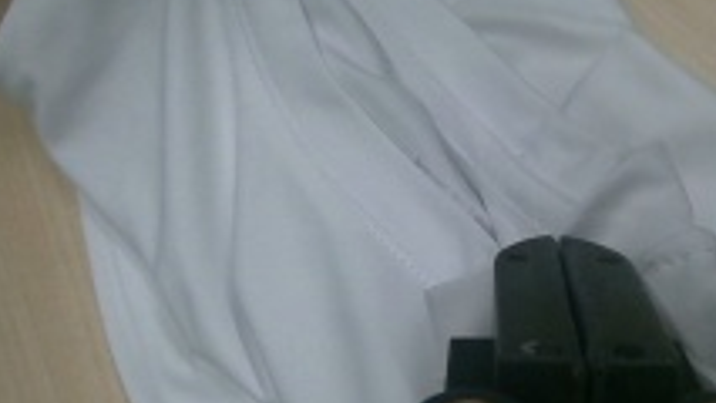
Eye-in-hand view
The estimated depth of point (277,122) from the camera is 186mm.
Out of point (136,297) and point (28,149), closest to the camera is point (136,297).
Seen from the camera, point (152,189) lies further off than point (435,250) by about 36mm.
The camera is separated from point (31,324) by 200mm.
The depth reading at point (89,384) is 188mm.
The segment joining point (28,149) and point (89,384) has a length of 75mm.
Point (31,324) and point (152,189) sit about 46mm from each other.
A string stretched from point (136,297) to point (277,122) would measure 56mm.
